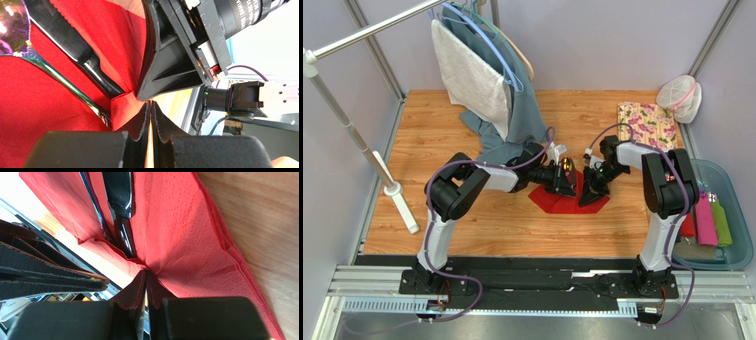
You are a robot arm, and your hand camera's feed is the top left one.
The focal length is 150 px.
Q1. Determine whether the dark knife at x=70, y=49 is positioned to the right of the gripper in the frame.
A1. no

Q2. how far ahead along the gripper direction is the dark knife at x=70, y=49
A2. It's 1.2 cm.

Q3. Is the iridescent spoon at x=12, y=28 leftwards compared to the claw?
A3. yes

